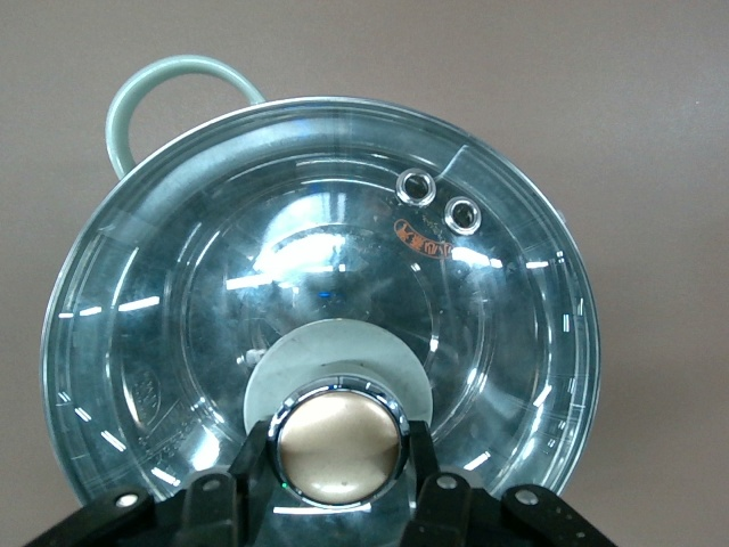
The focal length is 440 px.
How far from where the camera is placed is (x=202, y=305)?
20.2cm

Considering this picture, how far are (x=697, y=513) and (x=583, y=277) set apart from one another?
334 millimetres

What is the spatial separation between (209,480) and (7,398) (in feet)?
0.97

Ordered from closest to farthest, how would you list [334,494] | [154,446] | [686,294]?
[334,494] < [154,446] < [686,294]

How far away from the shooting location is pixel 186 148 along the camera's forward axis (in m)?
0.18

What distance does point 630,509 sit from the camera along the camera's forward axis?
0.38 m

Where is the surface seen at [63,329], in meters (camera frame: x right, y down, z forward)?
(-0.127, 0.021, 0.182)

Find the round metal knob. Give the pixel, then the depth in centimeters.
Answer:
(341,447), 14.2 centimeters

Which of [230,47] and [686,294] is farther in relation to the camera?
[686,294]

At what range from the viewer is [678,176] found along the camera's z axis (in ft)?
1.11

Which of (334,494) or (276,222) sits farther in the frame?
(276,222)

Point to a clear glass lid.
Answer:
(320,286)

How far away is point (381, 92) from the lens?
309mm

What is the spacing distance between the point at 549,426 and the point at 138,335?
0.20m

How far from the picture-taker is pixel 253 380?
164mm

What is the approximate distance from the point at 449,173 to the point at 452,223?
0.88 inches

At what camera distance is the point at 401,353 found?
6.65 inches

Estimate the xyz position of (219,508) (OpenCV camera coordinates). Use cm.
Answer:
(-3.5, 5.4, 10.2)

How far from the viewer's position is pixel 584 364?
0.20 meters
